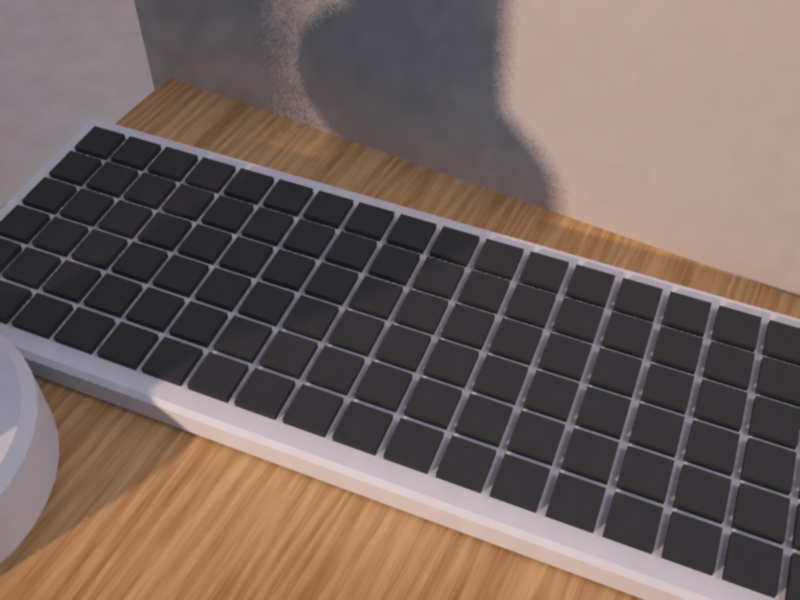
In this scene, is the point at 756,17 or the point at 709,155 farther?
the point at 709,155

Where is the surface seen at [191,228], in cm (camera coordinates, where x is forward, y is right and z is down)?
(38.4, -8.7, -3.0)

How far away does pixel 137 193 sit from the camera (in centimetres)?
39.4

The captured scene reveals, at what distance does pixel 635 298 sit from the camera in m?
0.358

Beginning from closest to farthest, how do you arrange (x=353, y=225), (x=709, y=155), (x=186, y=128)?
1. (x=709, y=155)
2. (x=353, y=225)
3. (x=186, y=128)

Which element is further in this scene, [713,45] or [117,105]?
[117,105]

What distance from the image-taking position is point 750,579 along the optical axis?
0.283m

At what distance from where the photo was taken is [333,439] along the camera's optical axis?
316 millimetres

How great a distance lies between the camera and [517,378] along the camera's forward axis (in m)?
0.332

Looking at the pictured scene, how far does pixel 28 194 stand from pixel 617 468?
267 mm

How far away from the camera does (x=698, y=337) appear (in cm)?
34.5

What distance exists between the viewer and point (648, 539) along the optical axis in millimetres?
291

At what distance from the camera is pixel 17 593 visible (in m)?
0.295

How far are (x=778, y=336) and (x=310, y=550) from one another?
0.190 meters

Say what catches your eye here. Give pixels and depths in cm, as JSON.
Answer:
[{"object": "keyboard", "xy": [418, 362], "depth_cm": 33.6}]

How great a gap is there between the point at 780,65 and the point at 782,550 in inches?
6.41

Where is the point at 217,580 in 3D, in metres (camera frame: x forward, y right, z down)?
(0.298, -0.059, 0.091)

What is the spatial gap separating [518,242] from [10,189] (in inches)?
63.82
